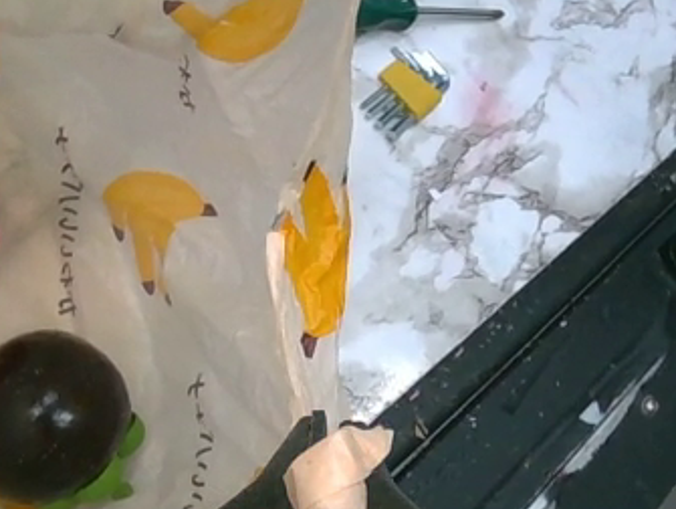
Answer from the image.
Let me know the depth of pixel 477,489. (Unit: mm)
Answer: 404 millimeters.
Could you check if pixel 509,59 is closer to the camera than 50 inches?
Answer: Yes.
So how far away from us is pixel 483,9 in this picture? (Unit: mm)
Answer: 497 millimeters.
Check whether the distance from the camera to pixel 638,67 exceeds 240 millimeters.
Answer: Yes.
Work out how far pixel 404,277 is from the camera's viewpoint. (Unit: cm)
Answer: 42.2 centimeters.
